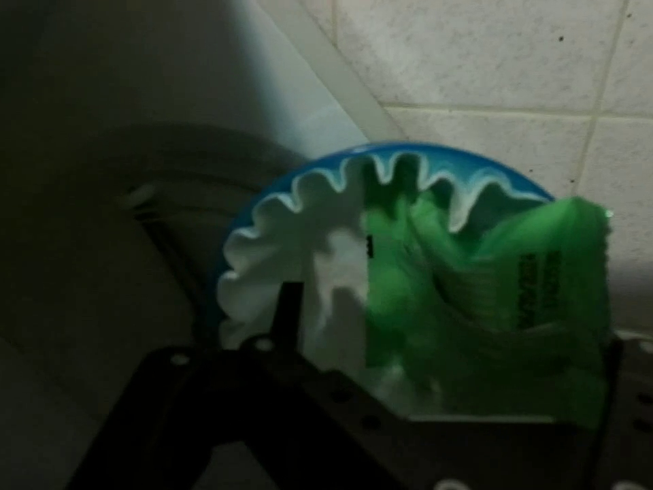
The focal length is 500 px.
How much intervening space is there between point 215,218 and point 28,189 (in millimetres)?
89

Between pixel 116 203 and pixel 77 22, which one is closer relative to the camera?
pixel 77 22

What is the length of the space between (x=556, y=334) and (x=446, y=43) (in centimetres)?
12.5

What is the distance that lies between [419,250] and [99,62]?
5.40 inches

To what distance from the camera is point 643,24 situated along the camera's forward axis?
0.189 meters

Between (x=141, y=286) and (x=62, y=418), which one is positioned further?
(x=62, y=418)

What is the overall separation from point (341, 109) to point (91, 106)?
0.331 feet

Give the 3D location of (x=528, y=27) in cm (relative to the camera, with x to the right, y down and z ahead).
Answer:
(7.9, -8.5, 19.7)

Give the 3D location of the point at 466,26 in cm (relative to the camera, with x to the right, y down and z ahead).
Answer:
(5.6, -8.8, 20.1)

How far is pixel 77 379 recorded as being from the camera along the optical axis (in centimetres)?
29.8

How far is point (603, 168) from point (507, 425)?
0.553 ft

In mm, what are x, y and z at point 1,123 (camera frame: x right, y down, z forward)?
(-136, -51, 208)

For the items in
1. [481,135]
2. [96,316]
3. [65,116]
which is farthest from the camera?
[96,316]

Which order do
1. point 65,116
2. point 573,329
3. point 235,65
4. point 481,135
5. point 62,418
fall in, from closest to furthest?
point 573,329, point 235,65, point 65,116, point 481,135, point 62,418

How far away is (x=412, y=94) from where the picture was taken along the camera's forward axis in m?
0.220

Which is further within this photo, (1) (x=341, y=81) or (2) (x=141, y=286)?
(2) (x=141, y=286)

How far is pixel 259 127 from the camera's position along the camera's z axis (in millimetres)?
189

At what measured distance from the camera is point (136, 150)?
0.205 m

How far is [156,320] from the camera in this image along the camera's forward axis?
259mm

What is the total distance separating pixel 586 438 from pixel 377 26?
175mm

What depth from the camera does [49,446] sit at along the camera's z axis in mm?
294

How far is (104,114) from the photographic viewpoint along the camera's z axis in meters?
0.198

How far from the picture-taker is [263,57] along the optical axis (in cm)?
17.4
